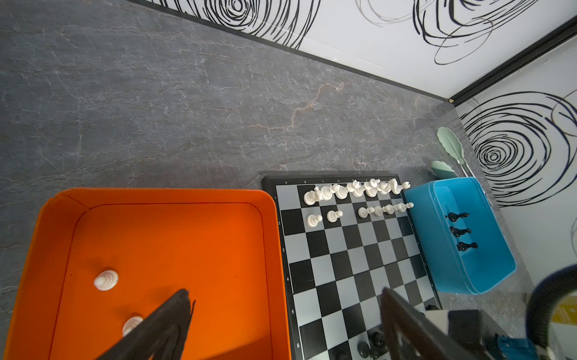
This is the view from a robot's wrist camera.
Direction check: does moving the orange tray located at (195, 240) to the white chessman located at (401, 206) mean going left or right in the image?
Answer: right
Look at the orange tray located at (195, 240). Is the white chessman located at (401, 206) farther from the camera than that, or closer?
Answer: farther
is the orange tray located at (195, 240) left or right of the pawn located at (333, 215) in this picture?
Answer: left
With the board located at (351, 256) as the goal, is the required motion of the orange tray located at (195, 240) to the left or to the right in the image?
Answer: right
